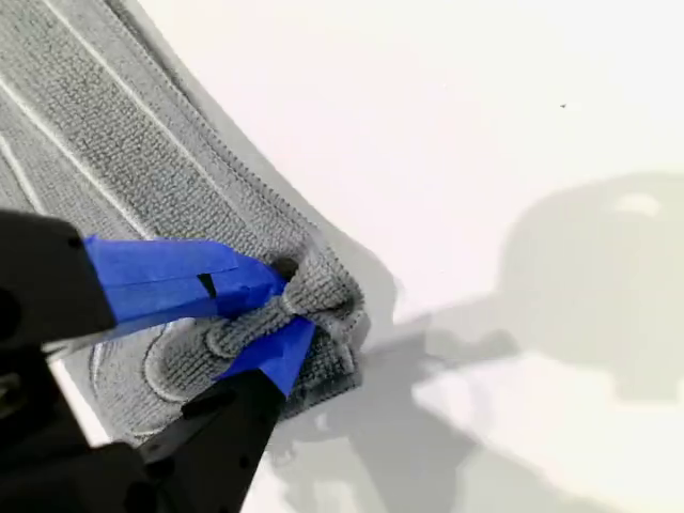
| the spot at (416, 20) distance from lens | 13.2 centimeters |
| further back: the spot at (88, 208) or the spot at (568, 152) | The spot at (88, 208) |
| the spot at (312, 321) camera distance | 14.5 centimeters |
